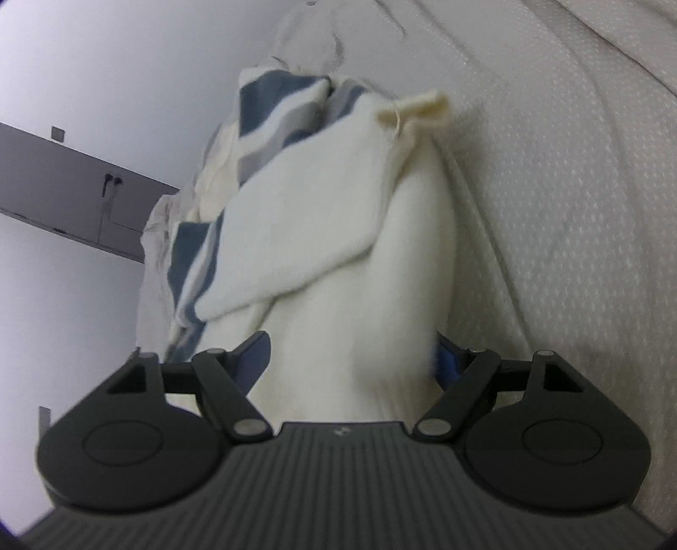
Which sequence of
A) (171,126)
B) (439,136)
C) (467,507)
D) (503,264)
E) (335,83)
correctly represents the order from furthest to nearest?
1. (171,126)
2. (335,83)
3. (439,136)
4. (503,264)
5. (467,507)

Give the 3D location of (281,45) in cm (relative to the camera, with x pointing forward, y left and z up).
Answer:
(54.8, 13.6, 47.8)

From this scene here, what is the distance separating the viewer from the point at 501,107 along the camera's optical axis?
0.165 meters

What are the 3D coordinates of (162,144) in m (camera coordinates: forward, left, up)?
(1.151, 0.804, 0.545)

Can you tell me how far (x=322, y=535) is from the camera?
1.30 inches

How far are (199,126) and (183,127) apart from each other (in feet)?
0.246

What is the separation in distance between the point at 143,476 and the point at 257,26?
114.5 centimetres

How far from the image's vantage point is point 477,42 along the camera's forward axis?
0.605ft

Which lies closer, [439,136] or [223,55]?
[439,136]

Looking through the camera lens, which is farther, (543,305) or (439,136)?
(439,136)

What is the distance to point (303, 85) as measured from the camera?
0.308 metres

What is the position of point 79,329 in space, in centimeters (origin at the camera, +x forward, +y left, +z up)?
(156.6, 180.8, -42.1)

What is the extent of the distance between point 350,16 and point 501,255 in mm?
421

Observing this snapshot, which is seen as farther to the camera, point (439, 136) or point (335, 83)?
point (335, 83)

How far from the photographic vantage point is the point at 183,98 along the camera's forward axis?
0.977 m

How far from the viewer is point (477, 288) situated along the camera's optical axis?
162mm

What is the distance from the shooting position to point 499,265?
0.155 metres

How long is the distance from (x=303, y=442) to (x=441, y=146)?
0.196 metres

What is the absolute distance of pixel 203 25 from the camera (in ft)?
2.409

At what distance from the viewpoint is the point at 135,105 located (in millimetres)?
942

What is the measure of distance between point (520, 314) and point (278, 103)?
1.045ft

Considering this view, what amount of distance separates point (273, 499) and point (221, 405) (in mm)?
31

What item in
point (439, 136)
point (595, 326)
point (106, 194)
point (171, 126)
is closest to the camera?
point (595, 326)
